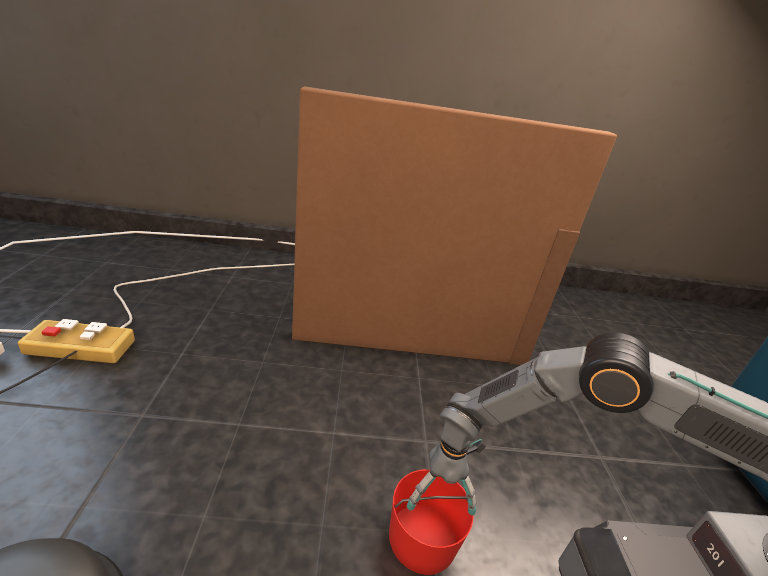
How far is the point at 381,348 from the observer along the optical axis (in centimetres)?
174.2

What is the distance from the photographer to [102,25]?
74.28 inches

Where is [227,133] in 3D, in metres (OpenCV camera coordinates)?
(-0.794, -0.783, 2.121)

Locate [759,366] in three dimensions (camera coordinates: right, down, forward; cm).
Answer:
(122.5, 25.6, 136.5)

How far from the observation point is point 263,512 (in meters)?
1.097

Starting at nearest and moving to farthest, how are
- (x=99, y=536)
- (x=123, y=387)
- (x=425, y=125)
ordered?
(x=99, y=536)
(x=425, y=125)
(x=123, y=387)

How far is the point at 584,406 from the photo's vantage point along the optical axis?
5.306 feet

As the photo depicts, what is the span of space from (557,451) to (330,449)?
760mm

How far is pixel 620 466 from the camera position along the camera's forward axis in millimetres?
1389

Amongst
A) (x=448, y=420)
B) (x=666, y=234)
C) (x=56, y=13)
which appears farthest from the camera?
(x=666, y=234)

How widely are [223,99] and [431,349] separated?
5.120ft

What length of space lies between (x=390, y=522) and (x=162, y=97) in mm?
2113

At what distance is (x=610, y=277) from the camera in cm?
247.6

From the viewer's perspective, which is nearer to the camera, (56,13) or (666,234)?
(56,13)

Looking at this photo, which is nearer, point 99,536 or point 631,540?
point 631,540

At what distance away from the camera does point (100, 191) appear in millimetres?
2271

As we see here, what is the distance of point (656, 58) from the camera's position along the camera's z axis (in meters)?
1.957

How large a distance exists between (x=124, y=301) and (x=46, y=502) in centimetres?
92.8

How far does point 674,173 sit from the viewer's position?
2.228 metres

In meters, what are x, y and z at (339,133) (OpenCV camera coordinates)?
(-0.140, -0.485, 1.313)

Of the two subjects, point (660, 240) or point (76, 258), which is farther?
point (660, 240)

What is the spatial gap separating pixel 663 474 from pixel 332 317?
1.266m

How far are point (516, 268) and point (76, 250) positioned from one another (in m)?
2.112
